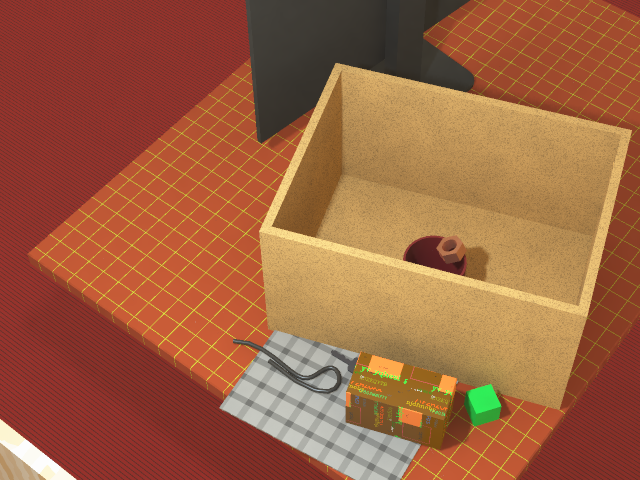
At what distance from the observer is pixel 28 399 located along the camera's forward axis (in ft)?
8.710

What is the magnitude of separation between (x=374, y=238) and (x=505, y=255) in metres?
0.187

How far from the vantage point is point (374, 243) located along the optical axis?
5.635 feet

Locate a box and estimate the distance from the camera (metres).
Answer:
(400,400), 1.476 metres

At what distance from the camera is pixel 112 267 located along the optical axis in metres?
1.703

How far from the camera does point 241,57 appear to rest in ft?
10.751

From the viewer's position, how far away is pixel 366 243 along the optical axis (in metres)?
1.718

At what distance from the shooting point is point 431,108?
1622 mm

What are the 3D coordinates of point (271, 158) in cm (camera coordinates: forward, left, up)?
(181.9, 7.3, 12.3)

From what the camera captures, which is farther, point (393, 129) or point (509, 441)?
point (393, 129)

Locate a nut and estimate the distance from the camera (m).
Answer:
(449, 245), 1.614 m

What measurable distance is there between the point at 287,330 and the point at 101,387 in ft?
3.785

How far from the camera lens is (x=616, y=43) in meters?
1.954

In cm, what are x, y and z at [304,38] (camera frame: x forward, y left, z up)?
(163.8, 2.1, 27.4)

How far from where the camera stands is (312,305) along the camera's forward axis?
1553 mm

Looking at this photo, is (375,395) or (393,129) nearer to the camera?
(375,395)

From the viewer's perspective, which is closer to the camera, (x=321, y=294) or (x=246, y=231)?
(x=321, y=294)

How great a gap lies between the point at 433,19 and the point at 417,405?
66.1 centimetres

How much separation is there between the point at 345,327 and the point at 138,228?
36.7 centimetres
